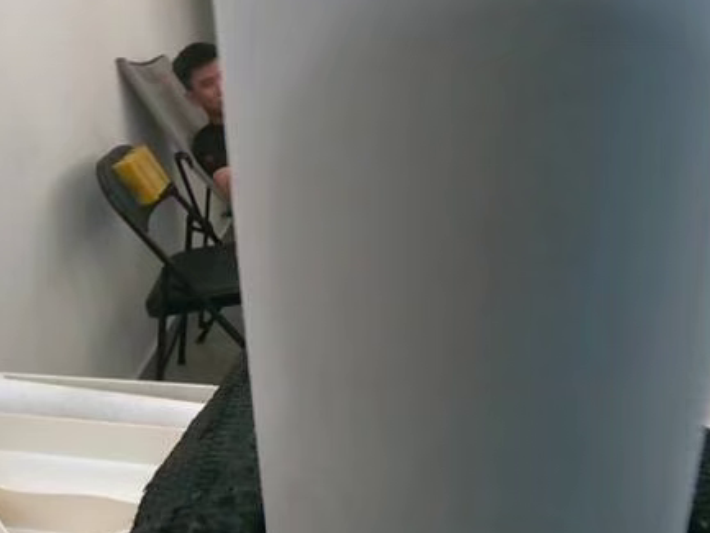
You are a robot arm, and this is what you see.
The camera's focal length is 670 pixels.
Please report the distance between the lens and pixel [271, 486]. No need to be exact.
Its depth is about 6 centimeters.

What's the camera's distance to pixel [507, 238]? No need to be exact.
5 centimeters from the camera.

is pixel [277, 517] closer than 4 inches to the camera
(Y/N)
Y

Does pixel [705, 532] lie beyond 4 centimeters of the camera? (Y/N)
Y

